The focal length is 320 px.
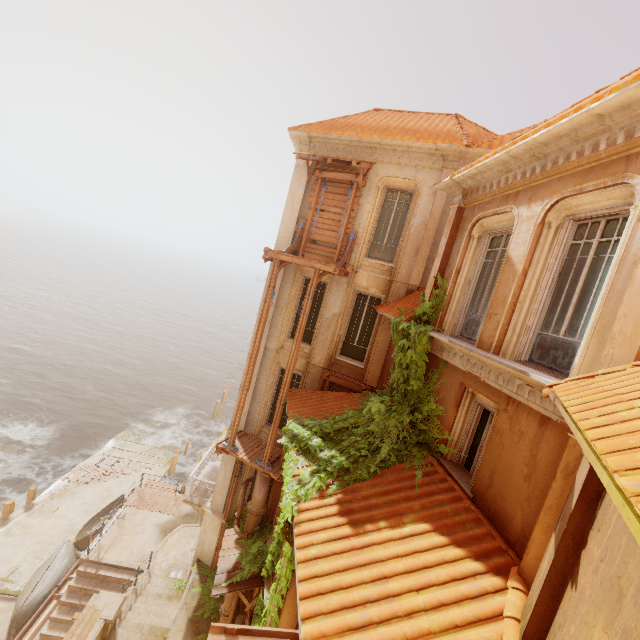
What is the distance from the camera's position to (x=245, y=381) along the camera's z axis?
38.8 feet

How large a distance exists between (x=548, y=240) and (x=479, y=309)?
7.08 feet

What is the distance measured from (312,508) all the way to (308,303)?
6.24 m

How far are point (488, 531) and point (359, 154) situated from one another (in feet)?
37.3

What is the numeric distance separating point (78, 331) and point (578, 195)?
7997 cm

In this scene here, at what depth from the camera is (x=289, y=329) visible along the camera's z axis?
42.9 feet

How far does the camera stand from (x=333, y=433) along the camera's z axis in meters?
8.44

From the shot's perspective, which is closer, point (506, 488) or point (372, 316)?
point (506, 488)

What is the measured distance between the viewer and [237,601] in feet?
38.1

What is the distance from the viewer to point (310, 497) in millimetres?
6406

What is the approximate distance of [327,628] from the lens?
160 inches

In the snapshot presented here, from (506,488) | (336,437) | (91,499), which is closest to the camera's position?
(506,488)

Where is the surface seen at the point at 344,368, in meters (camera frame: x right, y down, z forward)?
(0.93, 1.85, 12.19)

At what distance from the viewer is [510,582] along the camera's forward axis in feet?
13.9

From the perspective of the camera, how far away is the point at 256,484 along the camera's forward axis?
11.3 m

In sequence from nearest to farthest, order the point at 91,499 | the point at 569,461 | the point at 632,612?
the point at 632,612 → the point at 569,461 → the point at 91,499

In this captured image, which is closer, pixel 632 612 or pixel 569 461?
pixel 632 612

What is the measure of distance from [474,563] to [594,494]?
2258 mm

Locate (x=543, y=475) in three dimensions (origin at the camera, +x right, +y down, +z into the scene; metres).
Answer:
(3.23, 2.25, 4.62)

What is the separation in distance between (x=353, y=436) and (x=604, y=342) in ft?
17.7

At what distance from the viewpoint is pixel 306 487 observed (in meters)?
6.63

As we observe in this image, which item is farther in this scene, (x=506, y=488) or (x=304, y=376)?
(x=304, y=376)

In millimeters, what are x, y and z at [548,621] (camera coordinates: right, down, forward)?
(2478, 3270, 3471)
